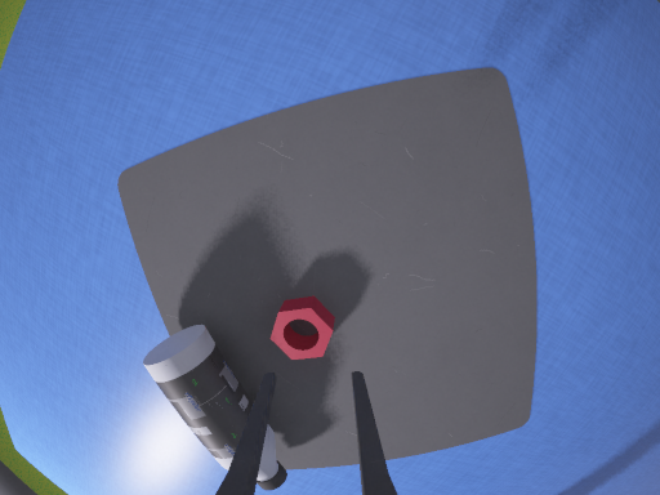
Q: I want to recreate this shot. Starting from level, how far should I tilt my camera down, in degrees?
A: 75
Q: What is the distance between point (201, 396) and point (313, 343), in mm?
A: 89
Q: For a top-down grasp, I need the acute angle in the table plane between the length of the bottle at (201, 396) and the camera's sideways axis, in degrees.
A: 66
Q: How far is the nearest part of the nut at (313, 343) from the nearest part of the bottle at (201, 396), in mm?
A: 44
